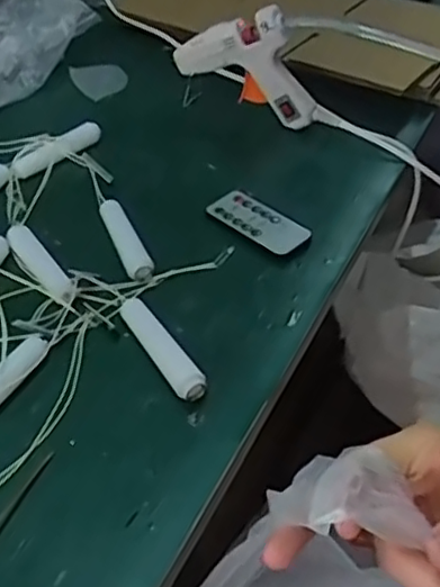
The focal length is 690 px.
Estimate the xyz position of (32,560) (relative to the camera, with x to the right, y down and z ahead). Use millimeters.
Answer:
(-97, 138, 360)

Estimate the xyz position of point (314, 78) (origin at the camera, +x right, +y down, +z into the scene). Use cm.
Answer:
(9.6, -22.0, 70.6)

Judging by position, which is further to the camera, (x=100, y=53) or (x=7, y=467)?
(x=100, y=53)

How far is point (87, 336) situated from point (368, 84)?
40.0 cm

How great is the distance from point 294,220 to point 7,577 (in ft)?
1.09

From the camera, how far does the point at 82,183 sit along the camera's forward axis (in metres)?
0.58

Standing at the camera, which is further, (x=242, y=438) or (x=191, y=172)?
(x=191, y=172)

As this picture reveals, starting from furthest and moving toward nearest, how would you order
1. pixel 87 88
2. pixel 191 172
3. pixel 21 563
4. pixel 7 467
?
pixel 87 88
pixel 191 172
pixel 7 467
pixel 21 563

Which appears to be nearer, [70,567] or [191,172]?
[70,567]

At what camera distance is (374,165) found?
63.1 centimetres

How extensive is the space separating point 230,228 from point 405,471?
0.28 meters

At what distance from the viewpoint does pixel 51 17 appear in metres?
0.75

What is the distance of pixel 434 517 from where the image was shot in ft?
1.07

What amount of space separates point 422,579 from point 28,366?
261 mm

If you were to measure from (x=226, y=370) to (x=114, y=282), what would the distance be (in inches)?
4.49

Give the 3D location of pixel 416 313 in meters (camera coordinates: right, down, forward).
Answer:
(0.195, 0.019, 0.702)

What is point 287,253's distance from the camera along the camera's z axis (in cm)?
53.1

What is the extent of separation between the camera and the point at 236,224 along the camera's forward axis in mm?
555

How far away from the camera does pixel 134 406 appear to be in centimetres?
42.8

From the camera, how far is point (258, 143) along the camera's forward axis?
2.144ft

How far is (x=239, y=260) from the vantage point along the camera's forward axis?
517 mm

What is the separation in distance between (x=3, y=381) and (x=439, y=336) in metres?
0.46

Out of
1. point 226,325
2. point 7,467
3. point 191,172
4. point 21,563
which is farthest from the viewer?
point 191,172
